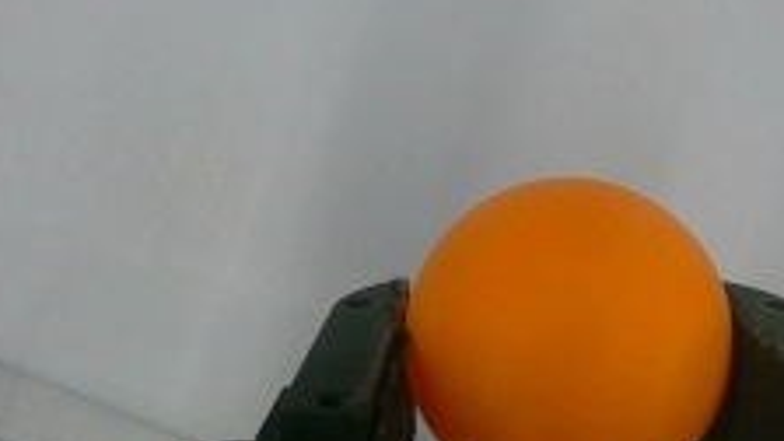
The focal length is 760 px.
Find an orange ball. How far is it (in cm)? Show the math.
Position in the image: (568, 316)
Endpoints: (411, 341), (729, 341)
Apparent size = 729 - 411 = 318 px
Actual size ≈ 3.4 cm
Depth = focal length * actual size / apparent size = 760 * 3.4 / 318 = 8.1 cm
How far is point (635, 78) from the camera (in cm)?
22.7
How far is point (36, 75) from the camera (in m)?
0.277
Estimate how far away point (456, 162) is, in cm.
23.6
